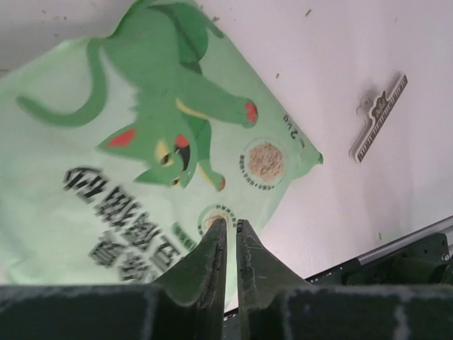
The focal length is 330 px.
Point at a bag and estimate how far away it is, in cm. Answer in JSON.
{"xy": [65, 154], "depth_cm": 25.5}
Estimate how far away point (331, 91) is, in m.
0.425
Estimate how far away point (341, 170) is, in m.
0.433
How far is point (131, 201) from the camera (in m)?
0.268
